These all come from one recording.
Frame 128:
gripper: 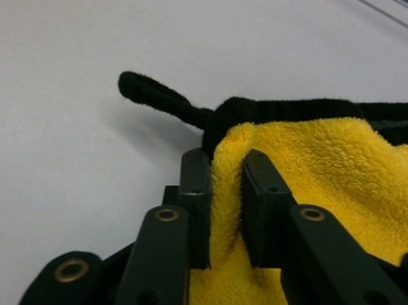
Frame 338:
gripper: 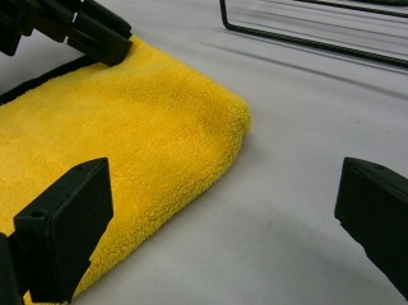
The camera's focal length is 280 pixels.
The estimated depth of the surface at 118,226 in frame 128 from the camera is 10 centimeters.
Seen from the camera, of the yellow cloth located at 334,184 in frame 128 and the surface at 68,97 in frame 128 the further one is the surface at 68,97 in frame 128.
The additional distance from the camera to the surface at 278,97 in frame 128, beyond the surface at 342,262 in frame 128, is 9 centimeters.
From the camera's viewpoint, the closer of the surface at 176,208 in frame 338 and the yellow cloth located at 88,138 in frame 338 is the surface at 176,208 in frame 338.
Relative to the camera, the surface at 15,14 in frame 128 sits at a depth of 14 centimeters.
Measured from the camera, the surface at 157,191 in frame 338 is 14 centimeters away.
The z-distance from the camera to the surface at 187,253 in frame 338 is 13 centimeters.
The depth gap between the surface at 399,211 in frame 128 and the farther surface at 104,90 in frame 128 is 4 centimeters.
